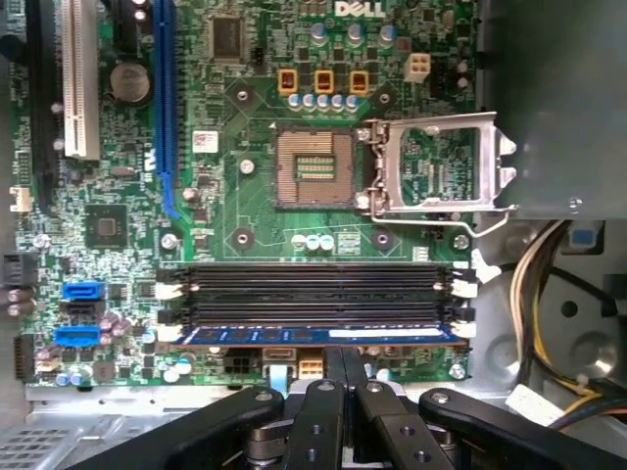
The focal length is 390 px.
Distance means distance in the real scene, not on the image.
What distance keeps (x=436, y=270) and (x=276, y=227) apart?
8.8 cm

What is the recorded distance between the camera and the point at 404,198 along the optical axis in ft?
0.684

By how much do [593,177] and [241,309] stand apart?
16.4 cm

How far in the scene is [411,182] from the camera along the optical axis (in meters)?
0.208

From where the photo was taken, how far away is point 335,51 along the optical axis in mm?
201

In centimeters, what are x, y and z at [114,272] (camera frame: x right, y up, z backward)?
(-10.7, -1.8, -20.5)

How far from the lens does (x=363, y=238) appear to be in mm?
209

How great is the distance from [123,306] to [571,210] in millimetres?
215

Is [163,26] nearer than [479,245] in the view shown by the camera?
Yes

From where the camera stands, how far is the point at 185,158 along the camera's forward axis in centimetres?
20.3

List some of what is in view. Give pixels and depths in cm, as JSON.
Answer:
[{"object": "green motherboard", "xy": [245, 236], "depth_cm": 20.6}, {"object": "open CPU socket", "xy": [313, 167], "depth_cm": 20.5}, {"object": "ram", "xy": [313, 335], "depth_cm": 18.9}]

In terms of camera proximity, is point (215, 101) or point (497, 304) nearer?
point (215, 101)

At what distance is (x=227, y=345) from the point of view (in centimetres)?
17.6

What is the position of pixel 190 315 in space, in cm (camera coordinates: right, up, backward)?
(-6.4, -3.9, -19.8)

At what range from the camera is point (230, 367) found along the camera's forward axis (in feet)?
0.682

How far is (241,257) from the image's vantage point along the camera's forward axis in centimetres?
20.7

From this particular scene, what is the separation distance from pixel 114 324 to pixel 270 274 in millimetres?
85

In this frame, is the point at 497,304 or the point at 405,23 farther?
the point at 497,304
